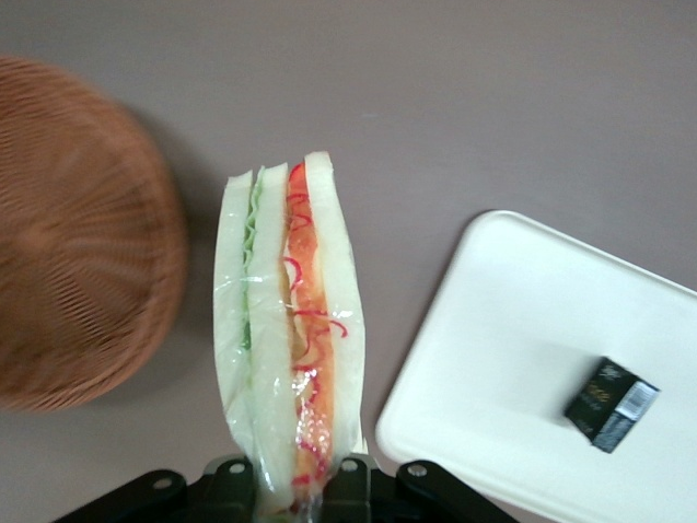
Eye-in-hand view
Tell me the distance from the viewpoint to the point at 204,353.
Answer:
Roughly 41.3 centimeters from the viewpoint.
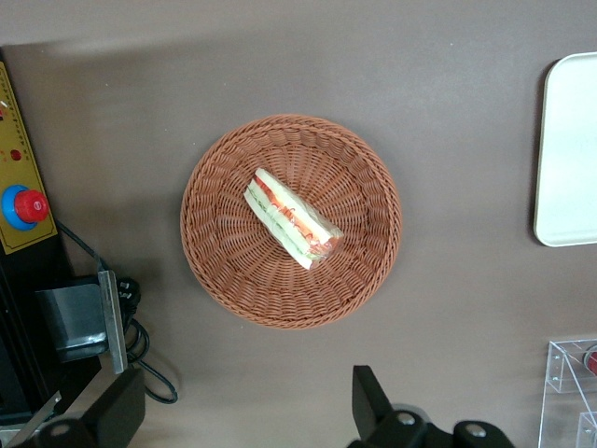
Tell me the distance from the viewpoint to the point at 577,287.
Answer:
Roughly 56.5 centimeters from the viewpoint.
